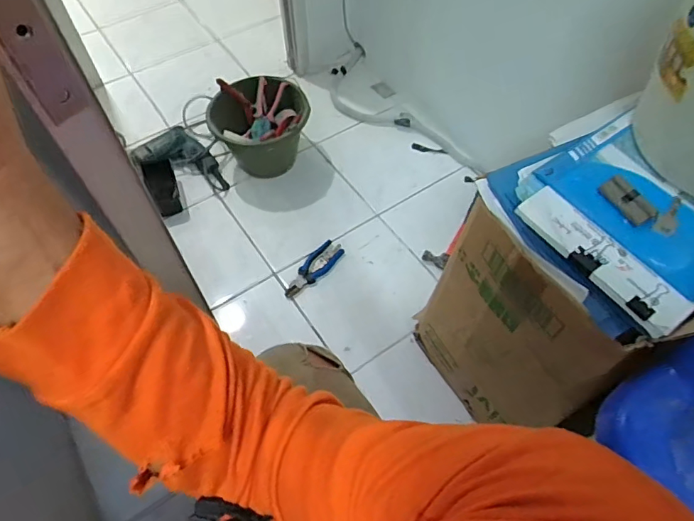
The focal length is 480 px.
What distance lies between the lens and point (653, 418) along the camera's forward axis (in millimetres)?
504

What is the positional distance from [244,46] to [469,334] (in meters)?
1.21

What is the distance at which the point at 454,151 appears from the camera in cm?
128.3

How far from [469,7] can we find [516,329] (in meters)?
0.79

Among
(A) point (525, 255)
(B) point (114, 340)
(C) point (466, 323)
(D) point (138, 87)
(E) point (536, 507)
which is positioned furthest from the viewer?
(D) point (138, 87)

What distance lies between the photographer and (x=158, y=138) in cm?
124.2

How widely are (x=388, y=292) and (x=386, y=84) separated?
0.72m

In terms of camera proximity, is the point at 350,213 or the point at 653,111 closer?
the point at 653,111

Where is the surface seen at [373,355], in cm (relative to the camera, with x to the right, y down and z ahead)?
(5.4, 19.4, 99.6)

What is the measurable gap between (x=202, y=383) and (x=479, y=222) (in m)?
0.47

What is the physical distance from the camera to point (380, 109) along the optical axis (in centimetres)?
141.2

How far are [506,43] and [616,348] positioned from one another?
26.93 inches

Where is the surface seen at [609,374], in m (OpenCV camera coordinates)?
(0.310, 0.135, 0.571)

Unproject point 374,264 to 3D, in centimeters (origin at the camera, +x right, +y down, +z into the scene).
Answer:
(6.5, 0.8, 113.7)

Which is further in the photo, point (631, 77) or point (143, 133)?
point (143, 133)

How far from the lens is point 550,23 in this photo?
80.4 centimetres

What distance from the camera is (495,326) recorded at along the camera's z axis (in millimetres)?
688

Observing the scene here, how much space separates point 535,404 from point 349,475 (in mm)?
534

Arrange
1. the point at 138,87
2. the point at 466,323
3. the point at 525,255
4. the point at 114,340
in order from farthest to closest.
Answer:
1. the point at 138,87
2. the point at 466,323
3. the point at 525,255
4. the point at 114,340

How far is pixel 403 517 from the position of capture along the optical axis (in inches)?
9.68

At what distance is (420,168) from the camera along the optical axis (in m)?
1.24

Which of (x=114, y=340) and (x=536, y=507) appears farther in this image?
(x=114, y=340)

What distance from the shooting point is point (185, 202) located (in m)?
1.22
